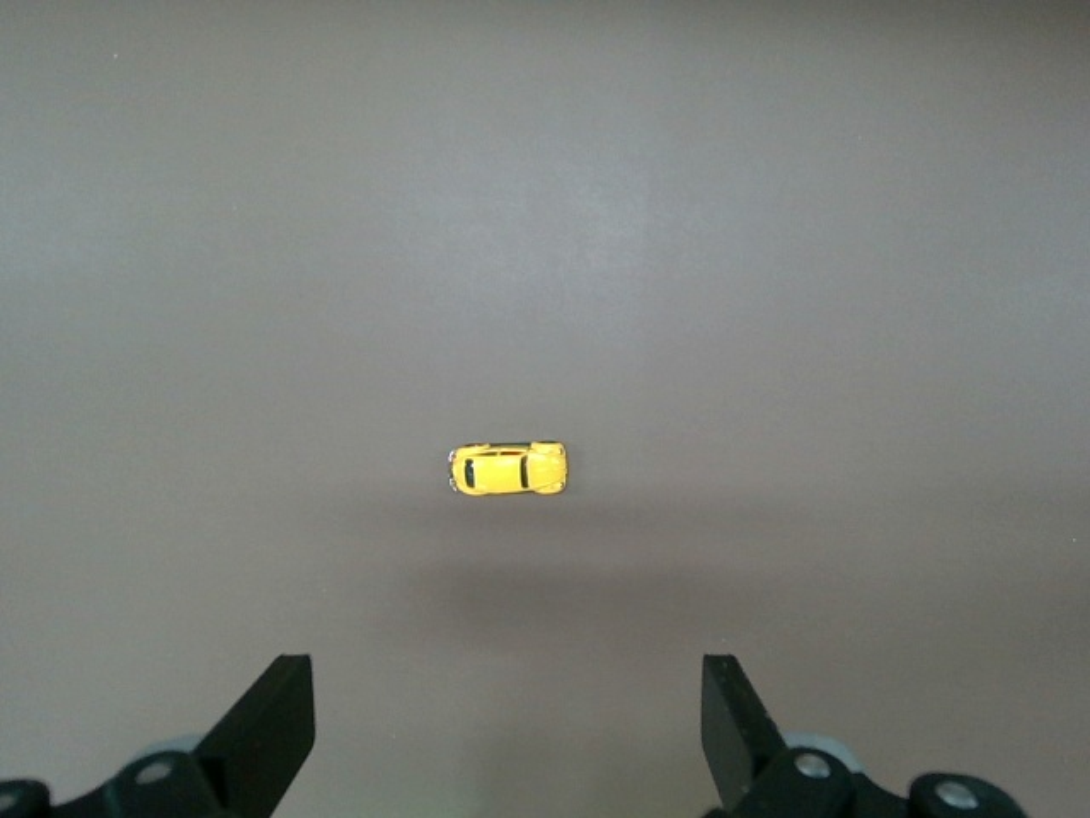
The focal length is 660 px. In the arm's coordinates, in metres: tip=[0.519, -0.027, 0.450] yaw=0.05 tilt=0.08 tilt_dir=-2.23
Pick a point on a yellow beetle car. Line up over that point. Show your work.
Yellow beetle car: pixel (506, 469)
Spot straight below the gripper: (563, 411)
Gap right in the image ≈ -0.050 m
Gap up in the image ≈ -0.048 m
Image right, in the arm's axes = (cos(yaw), sin(yaw)) = (cos(0.05), sin(0.05)) = (0.999, 0.050)
Image up, in the arm's axes = (-sin(yaw), cos(yaw)) = (-0.050, 0.999)
Move = gap right × image right + gap up × image up = -0.050 × (0.999, 0.050) + (-0.048) × (-0.050, 0.999) = (-0.048, -0.050) m
Target = tip + move = (0.519, -0.027) + (-0.048, -0.050) = (0.471, -0.077) m
Distance to move = √((-0.048)² + (-0.050)²) = 0.069 m
Already lined up (within 0.02 m)? 0.069 ≥ 0.02, so no
